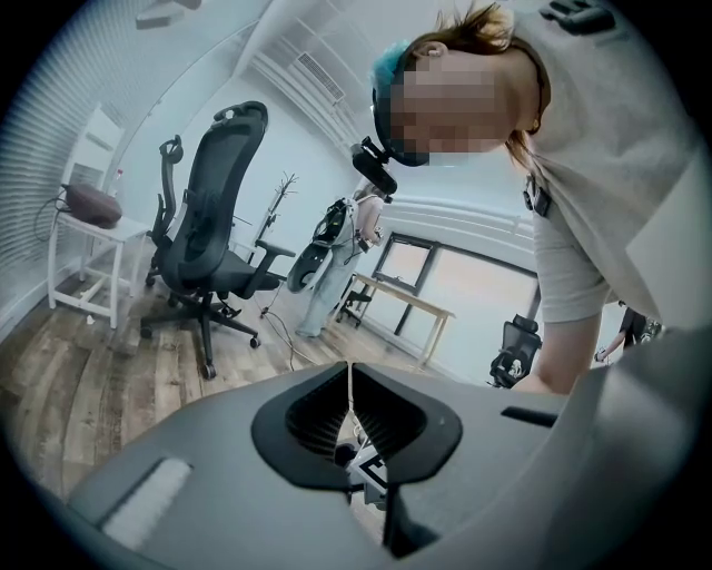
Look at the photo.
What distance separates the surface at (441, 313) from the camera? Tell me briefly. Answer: The z-distance from the camera to the surface at (441, 313) is 1.437 meters.
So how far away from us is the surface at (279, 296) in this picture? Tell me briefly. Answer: The surface at (279, 296) has a depth from the camera of 2.114 meters.
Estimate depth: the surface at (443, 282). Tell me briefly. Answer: In this image, the depth of the surface at (443, 282) is roughly 2.406 meters.
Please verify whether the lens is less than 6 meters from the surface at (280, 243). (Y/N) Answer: Y
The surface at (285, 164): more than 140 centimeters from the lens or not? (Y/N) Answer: Y
